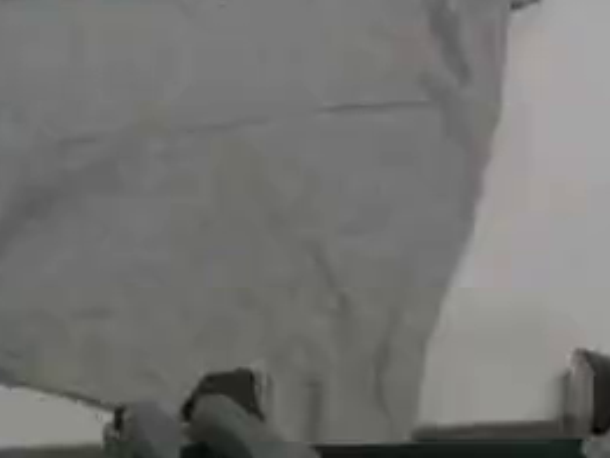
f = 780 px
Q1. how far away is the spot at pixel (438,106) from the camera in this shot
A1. 331 mm

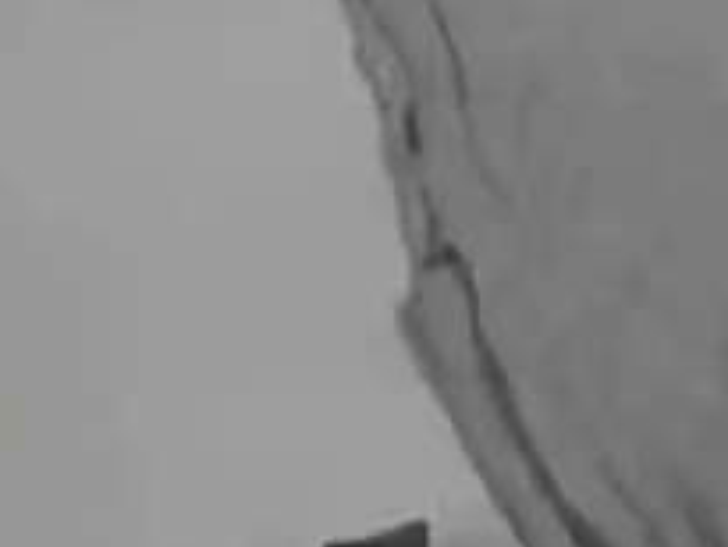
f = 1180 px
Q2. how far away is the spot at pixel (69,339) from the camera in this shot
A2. 282 mm

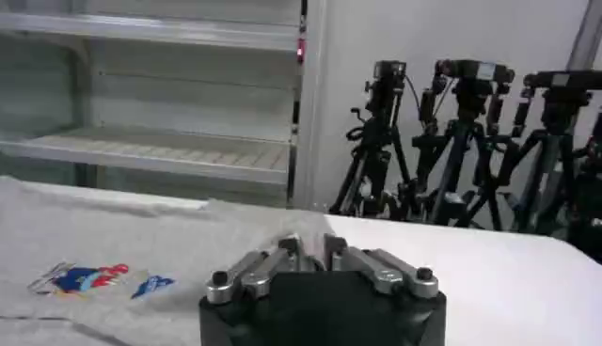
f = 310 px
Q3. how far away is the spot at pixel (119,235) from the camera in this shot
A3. 389 mm

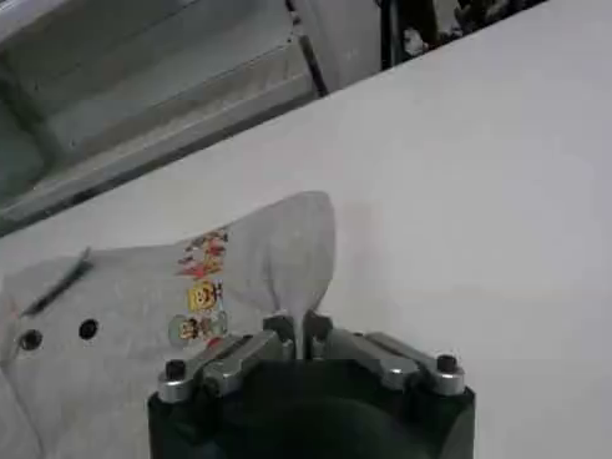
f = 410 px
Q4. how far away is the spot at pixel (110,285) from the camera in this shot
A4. 353 mm

